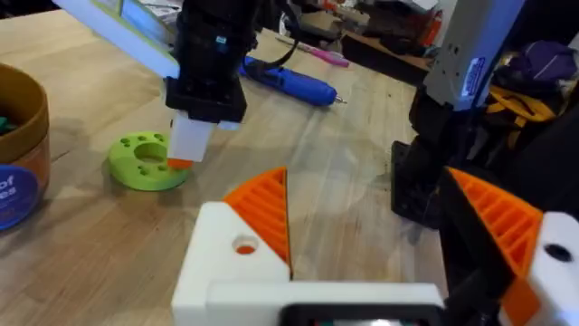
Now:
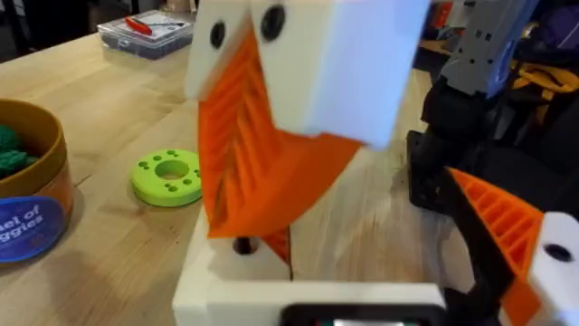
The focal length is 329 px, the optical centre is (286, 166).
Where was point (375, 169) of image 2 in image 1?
[360, 175]
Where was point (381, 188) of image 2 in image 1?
[365, 194]
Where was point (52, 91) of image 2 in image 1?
[33, 59]
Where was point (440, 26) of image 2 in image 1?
[427, 44]
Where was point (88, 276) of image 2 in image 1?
[59, 256]
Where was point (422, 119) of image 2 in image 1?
[411, 130]
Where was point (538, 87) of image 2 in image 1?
[512, 113]
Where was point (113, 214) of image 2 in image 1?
[91, 193]
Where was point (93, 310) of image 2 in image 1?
[63, 292]
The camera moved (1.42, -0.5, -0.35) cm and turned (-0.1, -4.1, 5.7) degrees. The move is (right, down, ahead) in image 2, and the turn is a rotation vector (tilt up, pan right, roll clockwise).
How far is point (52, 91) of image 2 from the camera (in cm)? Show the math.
Same point in image 1: (33, 59)
Lens distortion: small
Corrected for the turn = (33, 59) rotated by (0.1, 4.1, -5.7) degrees = (60, 87)
Parallax in x = 60 - 52 = 8 px, too small to triangulate
Estimated depth ≈ 51.5 cm
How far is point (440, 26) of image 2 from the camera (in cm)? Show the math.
Same point in image 1: (427, 44)
Lens distortion: small
Corrected for the turn = (427, 44) rotated by (0.1, 4.1, -5.7) degrees = (442, 24)
Parallax in x = 442 - 440 = 2 px, too small to triangulate
Estimated depth ≈ 188.2 cm
